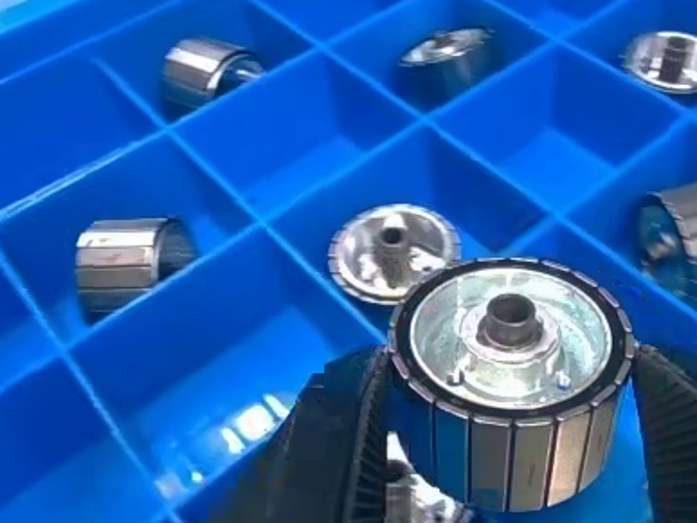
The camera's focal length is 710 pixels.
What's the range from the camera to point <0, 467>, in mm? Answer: 182 millimeters.
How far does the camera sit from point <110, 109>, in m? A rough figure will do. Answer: 0.25 meters.
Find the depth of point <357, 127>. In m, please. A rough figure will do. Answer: 0.25 meters.
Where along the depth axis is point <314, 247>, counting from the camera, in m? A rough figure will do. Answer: 0.21 meters.
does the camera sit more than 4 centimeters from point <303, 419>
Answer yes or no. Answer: Yes.
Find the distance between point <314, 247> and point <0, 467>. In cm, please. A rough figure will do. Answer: 10 centimeters.
